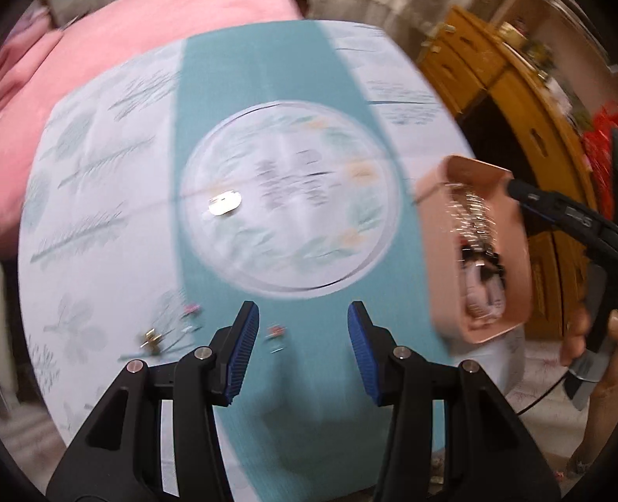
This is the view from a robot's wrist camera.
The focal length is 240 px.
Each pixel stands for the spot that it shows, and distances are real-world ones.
Input: Say how far the spot at pixel (351, 47) is from the spot at pixel (452, 297).
Output: About 14.6 inches.
Input: Say how far the spot at pixel (150, 137) is from the spot at pixel (398, 323).
Output: About 12.5 inches.
Input: Say how far the spot at pixel (386, 165) is from the spot at pixel (254, 286).
Output: About 6.9 inches.
Input: nearer the camera? the spot at pixel (386, 165) or the spot at pixel (398, 323)
Output: The spot at pixel (398, 323).
Input: Find the distance between the spot at pixel (351, 47) and the camera.
Output: About 10.7 inches.
Input: Give me the depth of the spot at pixel (452, 297).
Output: About 6.7 inches.
Input: How far does the spot at pixel (365, 109) lie from the point of view of this shot?
Output: About 9.5 inches.
Input: How far away does the spot at pixel (254, 286) sit from the point where this was shot?
Output: About 7.4 inches.
